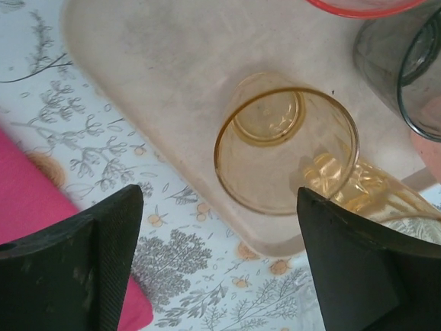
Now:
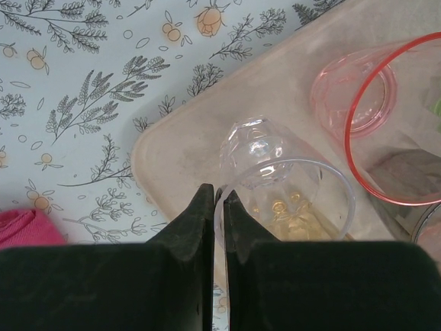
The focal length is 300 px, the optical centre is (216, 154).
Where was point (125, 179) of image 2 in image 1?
[67, 68]
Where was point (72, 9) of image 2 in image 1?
out of view
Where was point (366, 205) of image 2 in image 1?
[354, 78]
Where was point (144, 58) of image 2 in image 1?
out of view
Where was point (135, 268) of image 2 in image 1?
on the gripper
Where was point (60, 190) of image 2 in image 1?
[0, 88]
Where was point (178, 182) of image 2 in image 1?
[125, 65]
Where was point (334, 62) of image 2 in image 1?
out of view
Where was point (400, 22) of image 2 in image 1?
out of view
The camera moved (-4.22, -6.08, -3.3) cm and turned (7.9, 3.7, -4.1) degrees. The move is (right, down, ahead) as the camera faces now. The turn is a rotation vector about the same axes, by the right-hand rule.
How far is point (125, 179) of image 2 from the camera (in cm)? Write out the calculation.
In image 1: (67, 68)
Lens distortion: small
With the camera's turn undone = (67, 68) rotated by (-7.9, -3.7, 4.1) degrees = (53, 98)
Parallax in y = 98 - 179 = -81 px
Pixels from centre = 98 - 154 = -56 px
Depth = (focal length × move down - pixels from centre × move ahead) / parallax = (300 × (-6.08) - (-56) × (-3.3)) / (-81) = (-1824 - 184.8) / (-81) = -2008.8 / (-81) = 24.8 cm
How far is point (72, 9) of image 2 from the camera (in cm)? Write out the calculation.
In image 1: out of view, so can't triangulate
Estimated depth ≈ 20.1 cm
